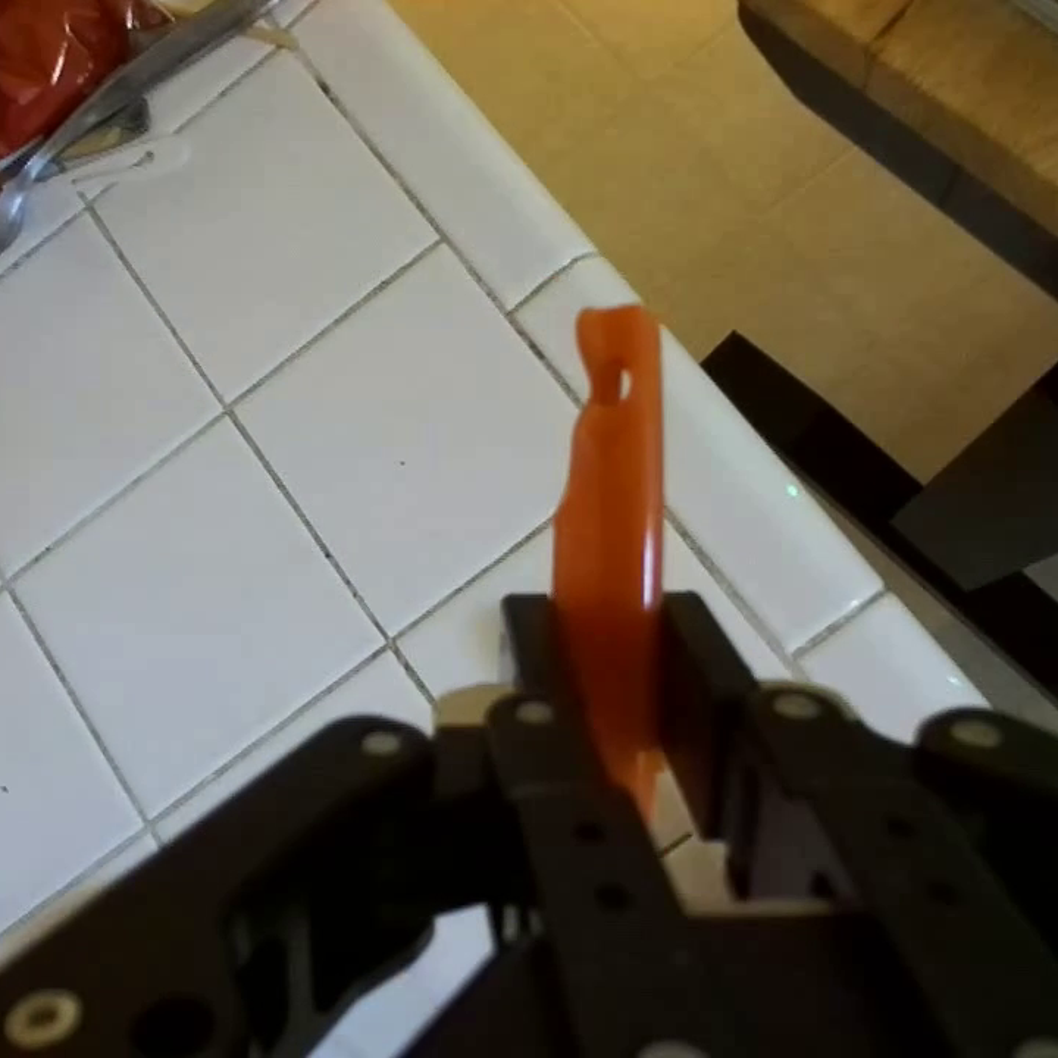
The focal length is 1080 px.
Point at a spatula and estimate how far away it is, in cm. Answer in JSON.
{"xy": [620, 487], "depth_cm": 15.9}
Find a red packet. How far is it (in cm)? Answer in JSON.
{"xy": [53, 68], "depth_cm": 43.6}
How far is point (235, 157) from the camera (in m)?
0.440
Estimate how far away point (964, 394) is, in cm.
128.7
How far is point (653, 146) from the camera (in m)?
1.444
